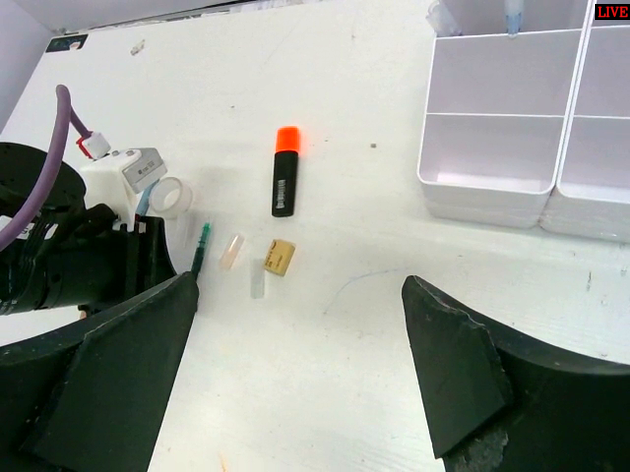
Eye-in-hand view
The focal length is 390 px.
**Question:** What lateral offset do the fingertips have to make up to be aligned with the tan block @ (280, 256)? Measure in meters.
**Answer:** From here, 0.029 meters to the left.

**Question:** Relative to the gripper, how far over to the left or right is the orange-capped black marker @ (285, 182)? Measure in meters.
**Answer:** I'd say 0.028 meters to the left.

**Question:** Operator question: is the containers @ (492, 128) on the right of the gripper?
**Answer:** Yes.

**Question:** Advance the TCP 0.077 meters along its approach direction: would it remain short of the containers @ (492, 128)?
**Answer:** Yes.

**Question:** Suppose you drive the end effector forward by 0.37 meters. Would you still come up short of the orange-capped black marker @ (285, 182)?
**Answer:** No.

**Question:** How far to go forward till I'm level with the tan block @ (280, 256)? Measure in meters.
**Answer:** 0.152 meters.

